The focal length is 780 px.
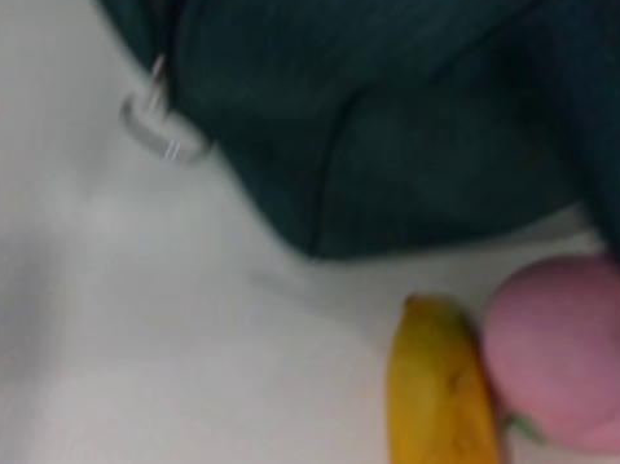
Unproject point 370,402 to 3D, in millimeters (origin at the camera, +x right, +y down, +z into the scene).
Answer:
(24, 68, 311)

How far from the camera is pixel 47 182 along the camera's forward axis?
1.161 feet

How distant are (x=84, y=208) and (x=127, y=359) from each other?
0.070 meters

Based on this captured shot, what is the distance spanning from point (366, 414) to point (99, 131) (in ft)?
0.566

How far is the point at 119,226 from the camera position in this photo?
0.344 m

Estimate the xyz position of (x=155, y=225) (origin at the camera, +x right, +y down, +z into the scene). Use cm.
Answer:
(-6.6, -0.3, 34.2)

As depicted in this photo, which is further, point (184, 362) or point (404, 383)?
point (184, 362)

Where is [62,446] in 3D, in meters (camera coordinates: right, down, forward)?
(-0.098, 0.085, 0.322)

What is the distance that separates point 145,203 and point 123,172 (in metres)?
0.018

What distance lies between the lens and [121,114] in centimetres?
36.1

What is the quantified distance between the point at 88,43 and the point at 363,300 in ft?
0.583

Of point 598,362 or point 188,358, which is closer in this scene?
point 598,362

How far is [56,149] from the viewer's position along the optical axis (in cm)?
35.8

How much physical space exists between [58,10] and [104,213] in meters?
0.106

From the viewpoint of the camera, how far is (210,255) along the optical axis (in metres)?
0.336

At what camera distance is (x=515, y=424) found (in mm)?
294

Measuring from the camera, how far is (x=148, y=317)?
1.088 ft

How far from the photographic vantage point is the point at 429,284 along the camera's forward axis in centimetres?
32.1

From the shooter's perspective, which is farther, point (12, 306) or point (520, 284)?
point (12, 306)

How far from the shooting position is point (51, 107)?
0.364 metres

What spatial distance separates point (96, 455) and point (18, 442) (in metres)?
0.033
